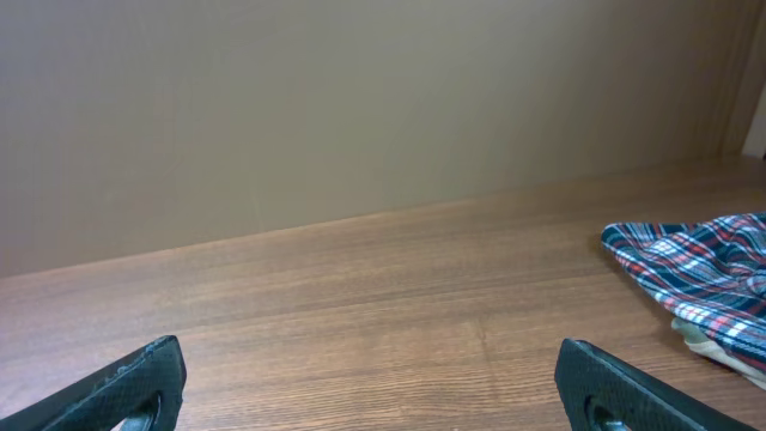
> Along the gripper's forward direction, how far do the fingertips have left to the plaid fabric located at (695,263) in cm? A rough figure will do.
25 cm
> Where is the plaid fabric located at (695,263) left-right relative to the gripper fingers, and how far in cm? A rough figure will do.
right 30 cm
